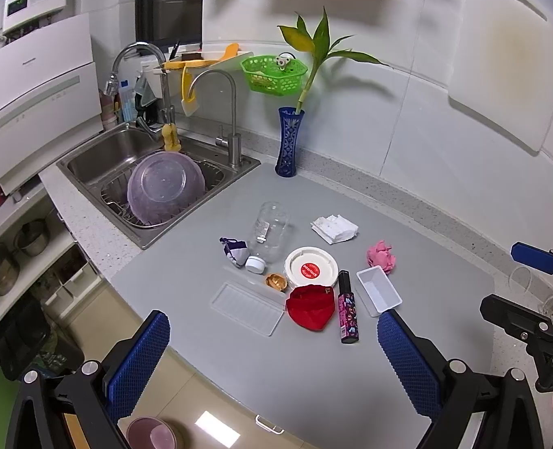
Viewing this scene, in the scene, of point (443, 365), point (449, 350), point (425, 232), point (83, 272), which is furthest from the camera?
point (83, 272)

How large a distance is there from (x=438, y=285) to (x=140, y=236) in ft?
2.039

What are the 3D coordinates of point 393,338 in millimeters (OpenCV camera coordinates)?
(50, 47, 90)

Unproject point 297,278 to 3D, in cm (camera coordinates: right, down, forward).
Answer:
(3.4, 9.0, 41.0)

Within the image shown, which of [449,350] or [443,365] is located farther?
[449,350]

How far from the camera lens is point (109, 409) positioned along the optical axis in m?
0.048

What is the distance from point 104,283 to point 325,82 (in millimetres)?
1504

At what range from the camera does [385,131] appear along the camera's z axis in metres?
0.501

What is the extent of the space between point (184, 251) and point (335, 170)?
0.416 m

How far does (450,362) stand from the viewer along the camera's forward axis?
0.202ft

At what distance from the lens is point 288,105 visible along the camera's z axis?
599mm

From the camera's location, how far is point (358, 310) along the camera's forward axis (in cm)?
38.1

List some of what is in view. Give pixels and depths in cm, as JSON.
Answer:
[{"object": "pink bin", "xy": [151, 439], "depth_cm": 65.0}, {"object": "table", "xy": [312, 374], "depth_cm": 30.1}]

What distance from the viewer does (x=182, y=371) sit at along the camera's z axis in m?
0.956

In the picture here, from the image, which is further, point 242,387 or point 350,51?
point 350,51

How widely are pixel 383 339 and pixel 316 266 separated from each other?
335mm

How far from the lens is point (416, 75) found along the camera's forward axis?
15.21 inches

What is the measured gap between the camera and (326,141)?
60.3 cm
